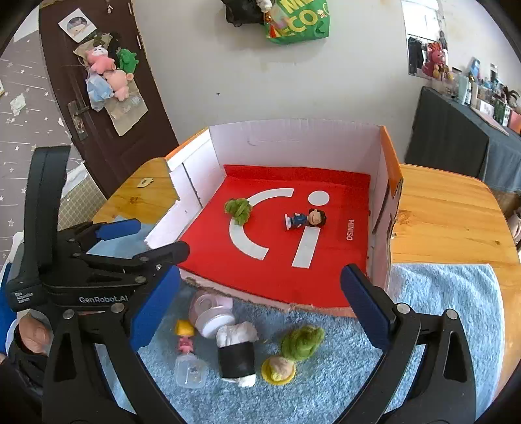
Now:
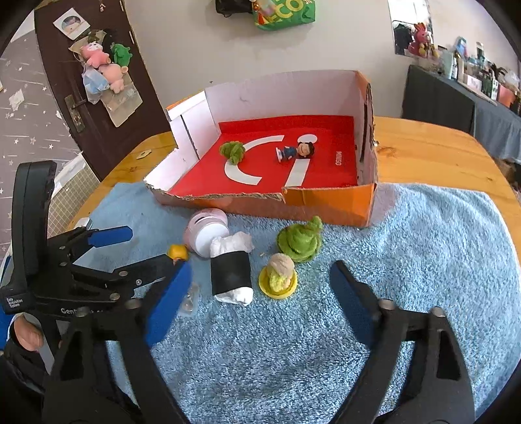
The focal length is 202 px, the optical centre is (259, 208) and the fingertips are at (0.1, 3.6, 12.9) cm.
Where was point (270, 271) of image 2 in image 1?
[272, 368]
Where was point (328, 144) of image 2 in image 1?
[341, 209]
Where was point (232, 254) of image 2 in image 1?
[238, 346]
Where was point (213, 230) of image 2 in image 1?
[220, 320]
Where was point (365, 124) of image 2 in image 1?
[385, 200]
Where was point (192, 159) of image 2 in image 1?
[195, 209]
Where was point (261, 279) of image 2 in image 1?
[264, 368]
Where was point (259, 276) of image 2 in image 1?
[261, 365]
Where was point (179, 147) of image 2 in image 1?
[181, 198]
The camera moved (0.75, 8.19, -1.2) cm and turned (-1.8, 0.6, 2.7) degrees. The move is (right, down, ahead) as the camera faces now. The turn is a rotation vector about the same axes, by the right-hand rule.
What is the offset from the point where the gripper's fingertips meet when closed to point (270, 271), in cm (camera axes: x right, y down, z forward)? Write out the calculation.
Match in image 1: (272, 368)
Lens distortion: too large to triangulate
Depth ≈ 14.7 cm
Right of the camera ≈ 0.9 cm
Down from the camera ≈ 4.8 cm
From the fingertips = (right, down, depth) - fingertips = (0.9, 4.8, 14.7) - (0.1, 3.6, 12.9) = (0.8, 1.2, 1.8) cm
Between the fingers? maybe
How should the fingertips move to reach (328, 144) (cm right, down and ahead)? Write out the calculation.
Match in image 1: (341, 209)
Lens distortion: too large to triangulate
Depth ≈ 27.9 cm
Right of the camera ≈ 10.5 cm
Down from the camera ≈ -9.5 cm
From the fingertips = (right, down, depth) - fingertips = (10.5, -9.5, 27.9) - (0.1, 3.6, 12.9) = (10.4, -13.1, 15.0) cm
Between the fingers? no
